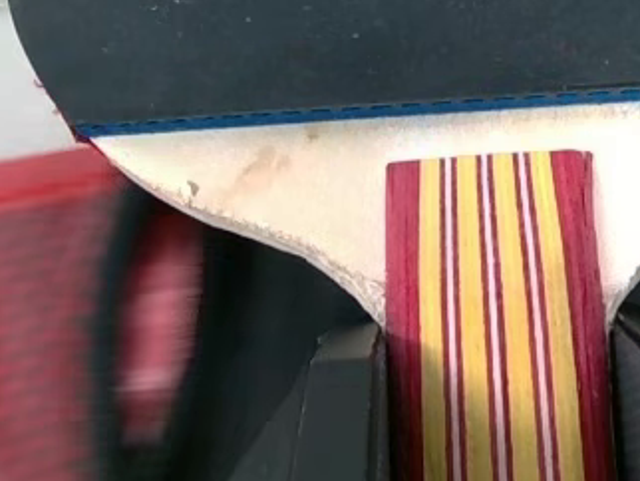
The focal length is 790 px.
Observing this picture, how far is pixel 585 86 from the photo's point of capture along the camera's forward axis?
10.0 centimetres

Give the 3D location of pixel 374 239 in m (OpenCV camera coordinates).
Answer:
(0.007, 0.000, 0.096)

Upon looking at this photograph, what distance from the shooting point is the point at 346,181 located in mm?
101

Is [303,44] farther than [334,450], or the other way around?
[303,44]

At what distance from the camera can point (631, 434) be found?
0.075 m

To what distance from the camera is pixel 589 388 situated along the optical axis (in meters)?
0.080

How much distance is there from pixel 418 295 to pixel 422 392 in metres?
0.011

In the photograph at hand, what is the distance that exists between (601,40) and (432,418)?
56mm

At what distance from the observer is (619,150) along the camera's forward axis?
0.097 metres

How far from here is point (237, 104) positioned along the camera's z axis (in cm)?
10.9

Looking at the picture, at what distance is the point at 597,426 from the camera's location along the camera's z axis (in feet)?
0.260

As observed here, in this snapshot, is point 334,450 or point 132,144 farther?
point 132,144

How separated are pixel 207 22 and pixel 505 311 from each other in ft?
0.196

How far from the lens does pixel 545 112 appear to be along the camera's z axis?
100 millimetres

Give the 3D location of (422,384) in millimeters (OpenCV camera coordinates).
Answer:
(11, 15, 83)

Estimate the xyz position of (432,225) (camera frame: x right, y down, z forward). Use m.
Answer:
(0.013, -0.002, 0.092)

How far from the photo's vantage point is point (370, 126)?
0.104m

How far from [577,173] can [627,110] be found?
1.4 centimetres
